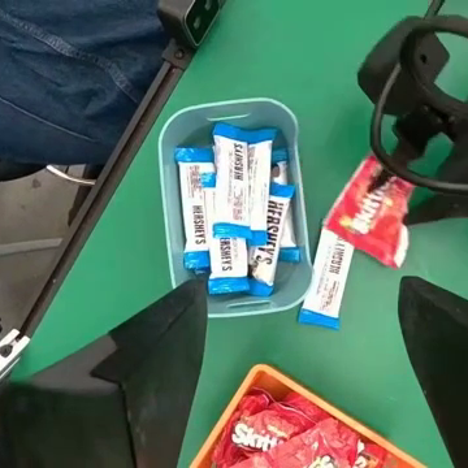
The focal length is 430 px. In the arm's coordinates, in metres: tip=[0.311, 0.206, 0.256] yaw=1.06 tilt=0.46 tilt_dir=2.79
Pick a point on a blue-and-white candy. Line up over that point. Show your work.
Blue-and-white candy: at (325, 276)
Spot straight below the gripper: (294, 284)
Gap right in the picture ~ 0.026 m
Gap up in the picture ~ 0.007 m
Picture right, in the arm's axes = (cos(yaw), sin(yaw)) = (cos(1.06), sin(1.06)) = (0.489, 0.872)
Picture up, in the arm's axes = (-sin(yaw), cos(yaw)) = (-0.872, 0.489)
Move = gap right * picture right + gap up * picture up = 0.026 * (0.489, 0.872) + 0.007 * (-0.872, 0.489) = (0.007, 0.026) m
Target = tip + move = (0.311, 0.206) + (0.007, 0.026) = (0.318, 0.232) m
Distance to move = sqrt(0.007**2 + 0.026**2) = 0.027 m
Lined up before the move (within 0.02 m)? 0.027 >= 0.02, so no
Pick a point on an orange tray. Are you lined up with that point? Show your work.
Orange tray: at (268, 389)
Spot straight below the gripper: (294, 284)
Gap right in the picture ~ -0.022 m
Gap up in the picture ~ -0.086 m
Picture right, in the arm's axes = (cos(yaw), sin(yaw)) = (cos(1.06), sin(1.06)) = (0.489, 0.872)
Picture up, in the arm's axes = (-sin(yaw), cos(yaw)) = (-0.872, 0.489)
Move = gap right * picture right + gap up * picture up = -0.022 * (0.489, 0.872) + (-0.086) * (-0.872, 0.489) = (0.064, -0.061) m
Target = tip + move = (0.311, 0.206) + (0.064, -0.061) = (0.375, 0.145) m
Distance to move = sqrt(0.064**2 + (-0.061)**2) = 0.088 m
Lined up (within 0.02 m)? 0.088 >= 0.02, so no
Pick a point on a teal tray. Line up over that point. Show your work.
Teal tray: at (230, 107)
Spot straight below the gripper: (294, 284)
Gap right in the picture ~ -0.047 m
Gap up in the picture ~ 0.132 m
Picture right, in the arm's axes = (cos(yaw), sin(yaw)) = (cos(1.06), sin(1.06)) = (0.489, 0.872)
Picture up, in the arm's axes = (-sin(yaw), cos(yaw)) = (-0.872, 0.489)
Move = gap right * picture right + gap up * picture up = -0.047 * (0.489, 0.872) + 0.132 * (-0.872, 0.489) = (-0.138, 0.024) m
Target = tip + move = (0.311, 0.206) + (-0.138, 0.024) = (0.173, 0.230) m
Distance to move = sqrt((-0.138)**2 + 0.024**2) = 0.140 m
Lined up before the move (within 0.02 m)? 0.140 >= 0.02, so no
